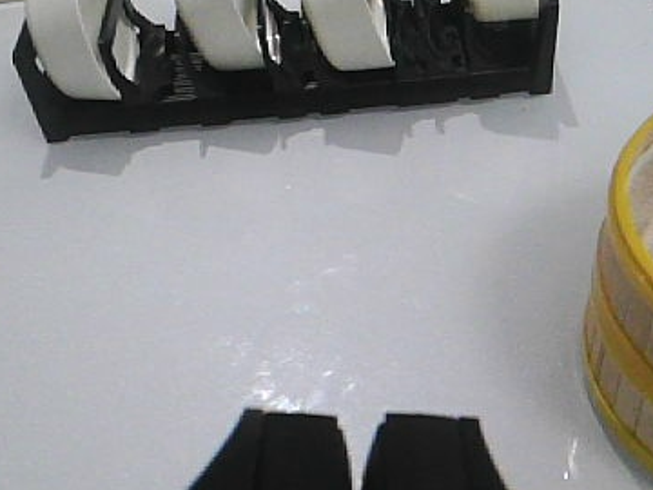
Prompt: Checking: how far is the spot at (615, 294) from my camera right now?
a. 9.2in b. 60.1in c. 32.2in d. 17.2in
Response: d

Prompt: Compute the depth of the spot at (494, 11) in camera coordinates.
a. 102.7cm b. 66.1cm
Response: b

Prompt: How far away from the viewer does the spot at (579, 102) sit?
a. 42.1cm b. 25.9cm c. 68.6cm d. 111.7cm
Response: c

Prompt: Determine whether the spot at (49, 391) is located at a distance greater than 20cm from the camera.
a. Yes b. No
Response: a

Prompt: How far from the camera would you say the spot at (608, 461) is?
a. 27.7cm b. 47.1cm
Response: b

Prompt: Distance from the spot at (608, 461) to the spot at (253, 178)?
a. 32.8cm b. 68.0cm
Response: a

